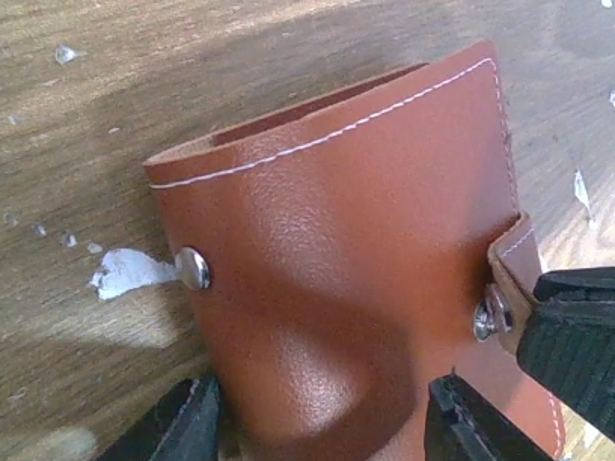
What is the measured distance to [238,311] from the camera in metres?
0.085

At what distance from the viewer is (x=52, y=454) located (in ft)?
0.278

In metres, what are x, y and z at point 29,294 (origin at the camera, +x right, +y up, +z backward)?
(-0.038, -0.009, -0.081)

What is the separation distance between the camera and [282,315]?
0.086m

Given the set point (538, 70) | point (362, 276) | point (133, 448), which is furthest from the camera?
point (538, 70)

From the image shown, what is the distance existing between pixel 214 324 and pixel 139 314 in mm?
13

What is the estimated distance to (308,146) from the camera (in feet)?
0.271

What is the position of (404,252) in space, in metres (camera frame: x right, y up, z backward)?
(0.016, -0.003, -0.097)

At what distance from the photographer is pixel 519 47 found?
152 mm

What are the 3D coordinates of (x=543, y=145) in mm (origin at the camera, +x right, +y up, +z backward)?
(66, 24, -163)

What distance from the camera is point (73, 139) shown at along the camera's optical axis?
0.083 m

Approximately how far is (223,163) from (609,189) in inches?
6.25

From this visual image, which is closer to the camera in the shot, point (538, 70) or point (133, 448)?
point (133, 448)

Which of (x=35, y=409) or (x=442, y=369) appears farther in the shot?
(x=442, y=369)

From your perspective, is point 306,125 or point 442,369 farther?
point 442,369

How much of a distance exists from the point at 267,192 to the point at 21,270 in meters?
0.035

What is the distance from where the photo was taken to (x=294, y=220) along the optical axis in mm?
83

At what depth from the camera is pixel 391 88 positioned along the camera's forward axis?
0.093 metres

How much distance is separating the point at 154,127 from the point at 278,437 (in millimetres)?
51

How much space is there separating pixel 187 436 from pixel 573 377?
63 mm

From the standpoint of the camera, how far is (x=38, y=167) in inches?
3.17

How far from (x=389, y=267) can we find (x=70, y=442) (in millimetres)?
54

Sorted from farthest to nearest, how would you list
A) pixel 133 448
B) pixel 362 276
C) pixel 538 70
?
pixel 538 70 > pixel 362 276 > pixel 133 448
